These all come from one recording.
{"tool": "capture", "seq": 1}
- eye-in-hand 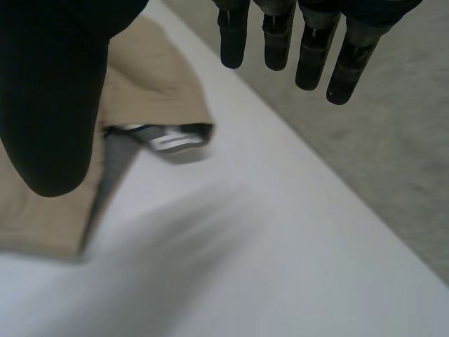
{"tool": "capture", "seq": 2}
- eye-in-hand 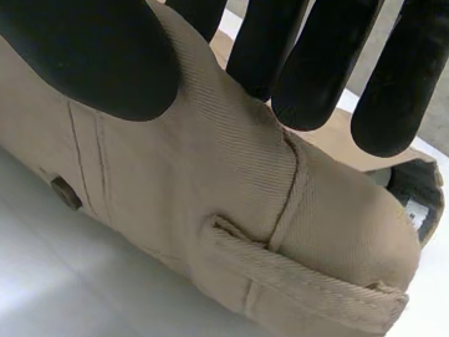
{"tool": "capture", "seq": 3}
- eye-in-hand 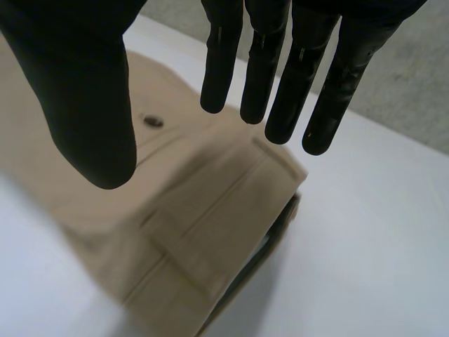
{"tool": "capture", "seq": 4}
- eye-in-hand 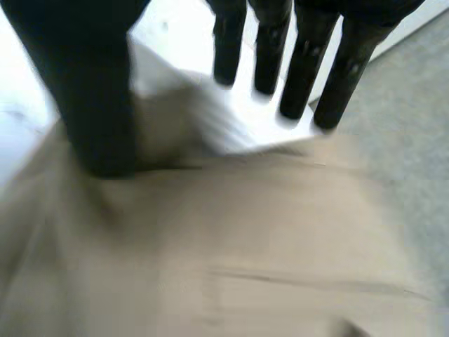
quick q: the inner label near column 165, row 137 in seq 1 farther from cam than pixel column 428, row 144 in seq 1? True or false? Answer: false
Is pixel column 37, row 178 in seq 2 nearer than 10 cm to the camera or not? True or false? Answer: false
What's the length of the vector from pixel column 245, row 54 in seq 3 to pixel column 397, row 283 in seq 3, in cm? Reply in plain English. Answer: The estimated distance from pixel column 397, row 283 in seq 3 to pixel column 245, row 54 in seq 3 is 61.2 cm.
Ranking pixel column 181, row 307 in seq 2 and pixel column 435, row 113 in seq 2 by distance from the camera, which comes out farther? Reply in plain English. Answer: Seen from the camera, of pixel column 181, row 307 in seq 2 and pixel column 435, row 113 in seq 2 the further one is pixel column 435, row 113 in seq 2.
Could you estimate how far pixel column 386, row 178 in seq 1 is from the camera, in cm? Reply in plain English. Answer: Seen from the camera, pixel column 386, row 178 in seq 1 lies at a depth of 62.2 cm.
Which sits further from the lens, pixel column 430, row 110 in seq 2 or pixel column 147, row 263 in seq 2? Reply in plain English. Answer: Of pixel column 147, row 263 in seq 2 and pixel column 430, row 110 in seq 2, the one with the larger depth is pixel column 430, row 110 in seq 2.
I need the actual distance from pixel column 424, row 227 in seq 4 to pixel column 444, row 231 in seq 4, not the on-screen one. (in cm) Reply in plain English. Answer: The actual distance between pixel column 424, row 227 in seq 4 and pixel column 444, row 231 in seq 4 is close to 3.3 cm.
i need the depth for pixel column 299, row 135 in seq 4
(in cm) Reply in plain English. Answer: From where the picture was taken, pixel column 299, row 135 in seq 4 is about 65.0 cm away.
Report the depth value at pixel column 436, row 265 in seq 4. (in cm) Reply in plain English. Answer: The picture puts pixel column 436, row 265 in seq 4 at a depth of 52.7 cm.
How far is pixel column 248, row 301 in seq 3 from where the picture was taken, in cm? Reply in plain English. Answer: Looking through the camera, pixel column 248, row 301 in seq 3 is about 25.1 cm away.
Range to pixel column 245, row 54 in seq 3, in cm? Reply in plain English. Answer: From the lens, pixel column 245, row 54 in seq 3 is about 72.4 cm away.
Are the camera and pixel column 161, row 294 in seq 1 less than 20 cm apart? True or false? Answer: false
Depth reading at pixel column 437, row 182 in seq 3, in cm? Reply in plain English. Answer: The picture puts pixel column 437, row 182 in seq 3 at a depth of 48.2 cm.
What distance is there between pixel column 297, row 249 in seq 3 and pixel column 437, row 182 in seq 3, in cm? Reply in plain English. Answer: A string stretched from pixel column 297, row 249 in seq 3 to pixel column 437, row 182 in seq 3 would measure 36.1 cm.
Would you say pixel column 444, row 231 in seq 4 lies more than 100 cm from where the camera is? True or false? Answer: false
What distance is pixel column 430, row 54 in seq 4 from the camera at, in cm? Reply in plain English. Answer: The estimated depth of pixel column 430, row 54 in seq 4 from the camera is 68.2 cm.
